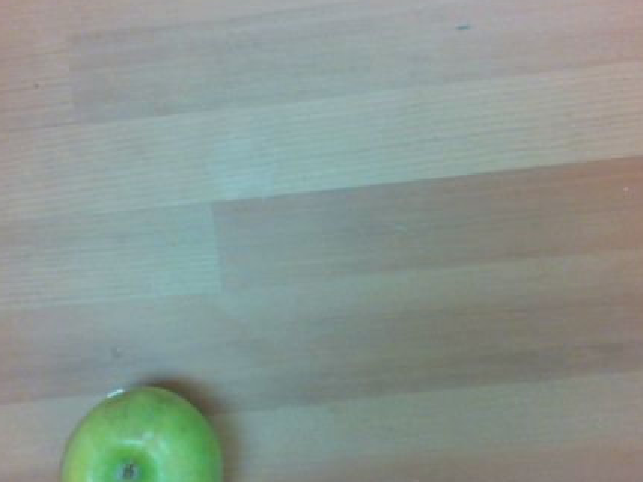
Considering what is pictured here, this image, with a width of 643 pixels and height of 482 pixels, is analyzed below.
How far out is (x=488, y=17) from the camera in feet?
1.39

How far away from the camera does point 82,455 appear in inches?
14.74

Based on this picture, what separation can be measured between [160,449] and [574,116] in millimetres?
236

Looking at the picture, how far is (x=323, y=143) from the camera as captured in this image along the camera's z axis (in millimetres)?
421

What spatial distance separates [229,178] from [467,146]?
11.0cm

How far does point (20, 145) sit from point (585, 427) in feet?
0.94

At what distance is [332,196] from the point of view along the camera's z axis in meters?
0.42

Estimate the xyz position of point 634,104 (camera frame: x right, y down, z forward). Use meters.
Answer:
(0.142, -0.062, 0.422)

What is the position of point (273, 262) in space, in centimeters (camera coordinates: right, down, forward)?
(-2.2, 1.0, 42.1)

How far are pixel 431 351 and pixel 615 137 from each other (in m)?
0.13

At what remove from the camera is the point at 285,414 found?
16.43 inches

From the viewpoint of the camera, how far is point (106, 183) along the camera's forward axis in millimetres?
420

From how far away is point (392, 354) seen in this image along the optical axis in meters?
0.42

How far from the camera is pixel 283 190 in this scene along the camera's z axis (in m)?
0.42

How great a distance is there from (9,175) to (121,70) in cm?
7.1

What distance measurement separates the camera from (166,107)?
421 millimetres

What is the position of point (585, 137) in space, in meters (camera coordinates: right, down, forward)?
(0.120, -0.047, 0.422)

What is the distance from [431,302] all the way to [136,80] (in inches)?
6.67
